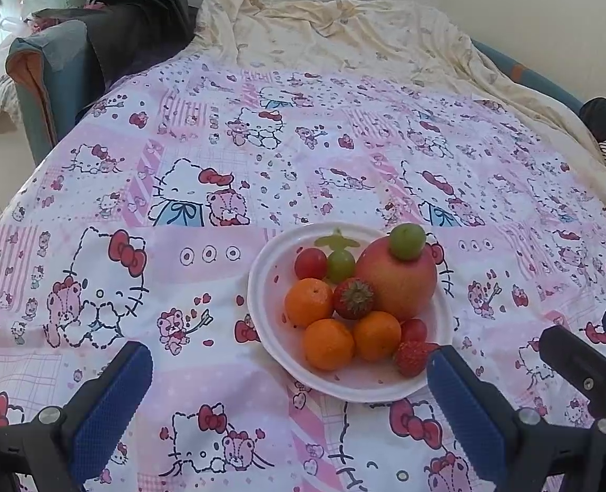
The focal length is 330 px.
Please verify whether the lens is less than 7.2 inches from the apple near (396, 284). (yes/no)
no

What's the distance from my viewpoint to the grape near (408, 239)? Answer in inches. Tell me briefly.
It's roughly 10.1 inches from the lens.

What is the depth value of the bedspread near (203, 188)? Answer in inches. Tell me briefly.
Looks like 14.2 inches.

